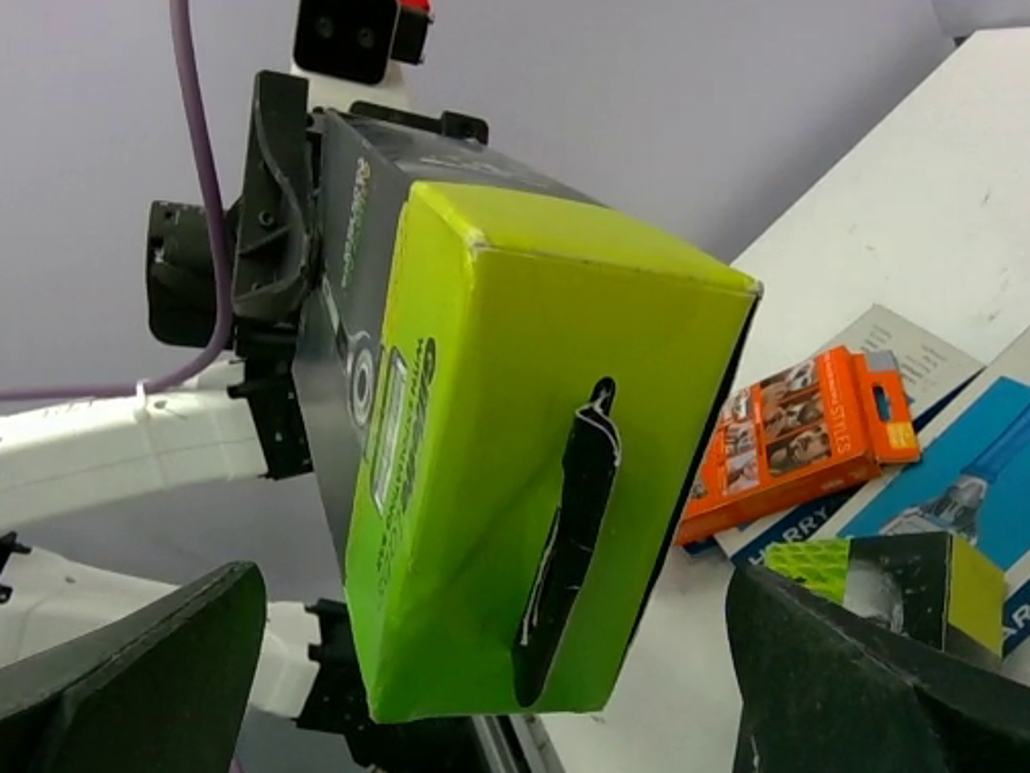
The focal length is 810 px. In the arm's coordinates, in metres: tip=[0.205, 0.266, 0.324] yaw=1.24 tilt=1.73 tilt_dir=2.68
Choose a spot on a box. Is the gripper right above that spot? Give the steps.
Box: pixel (516, 352)
Where the gripper would land: (480, 562)
Error right in the picture ≈ 0.031 m
Error up in the picture ≈ 0.004 m
Picture right, in the arm's axes = (cos(yaw), sin(yaw)) = (cos(1.24), sin(1.24)) = (0.325, 0.946)
Picture up, in the arm's axes = (-sin(yaw), cos(yaw)) = (-0.946, 0.325)
Move = error right × picture right + error up × picture up = 0.031 × (0.325, 0.946) + 0.004 × (-0.946, 0.325) = (0.006, 0.031) m
New position = tip + move = (0.205, 0.266) + (0.006, 0.031) = (0.211, 0.297) m
Distance to move = √(0.006² + 0.031²) = 0.032 m
Lined up (within 0.02 m)? 0.032 ≥ 0.02, so no
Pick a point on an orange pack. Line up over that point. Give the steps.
Orange pack: pixel (812, 432)
Where the gripper would land: (480, 562)
Error right in the picture ≈ 0.038 m
Error up in the picture ≈ 0.292 m
Picture right, in the arm's axes = (cos(yaw), sin(yaw)) = (cos(1.24), sin(1.24)) = (0.325, 0.946)
Picture up, in the arm's axes = (-sin(yaw), cos(yaw)) = (-0.946, 0.325)
Move = error right × picture right + error up × picture up = 0.038 × (0.325, 0.946) + 0.292 × (-0.946, 0.325) = (-0.264, 0.131) m
New position = tip + move = (0.205, 0.266) + (-0.264, 0.131) = (-0.059, 0.397) m
Distance to move = √((-0.264)² + 0.131²) = 0.295 m
Already lined up (within 0.02 m)? 0.295 ≥ 0.02, so no
